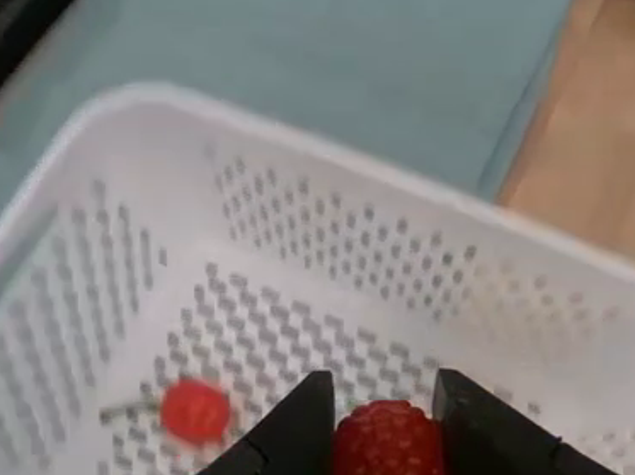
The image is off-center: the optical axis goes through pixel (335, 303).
Query: Tell me the coordinates of the red berry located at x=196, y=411 in the camera's frame of reference, where the axes are x right, y up, z backward, in cm.
Result: [-4.9, -3.8, -19.4]
